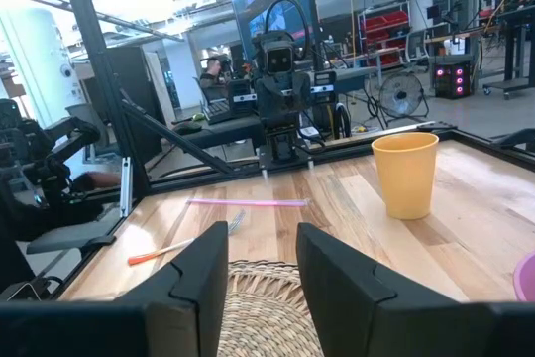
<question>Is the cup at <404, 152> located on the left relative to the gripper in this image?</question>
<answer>No</answer>
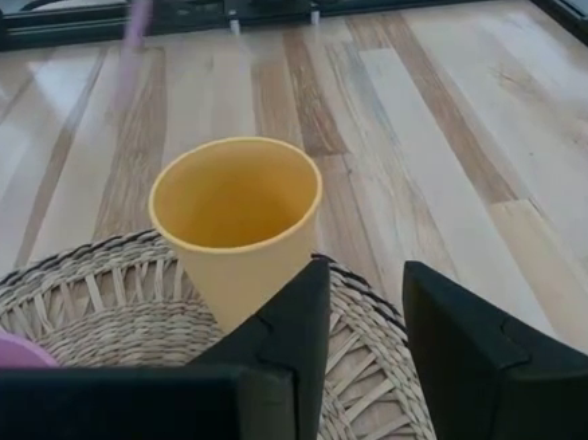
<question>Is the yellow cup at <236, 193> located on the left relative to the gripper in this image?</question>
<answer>Yes</answer>
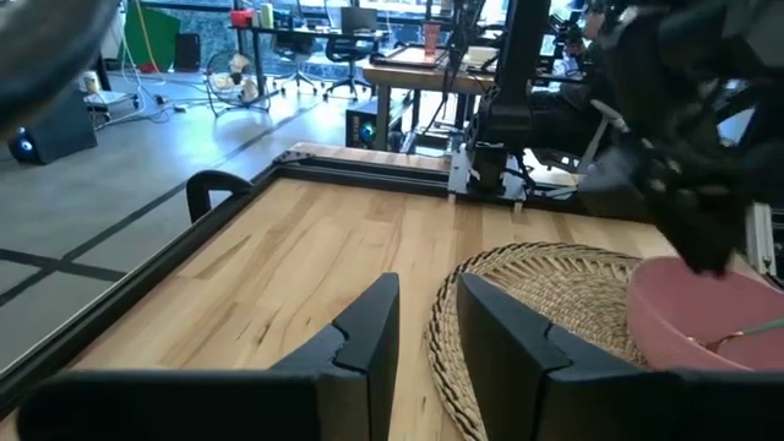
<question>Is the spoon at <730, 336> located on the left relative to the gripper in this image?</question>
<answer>No</answer>
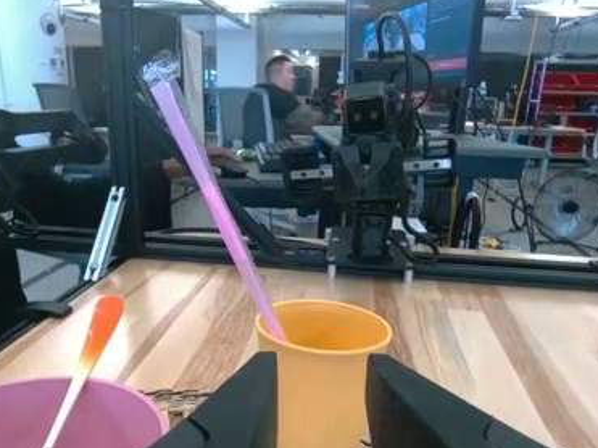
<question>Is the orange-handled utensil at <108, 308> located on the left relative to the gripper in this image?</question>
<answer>Yes</answer>
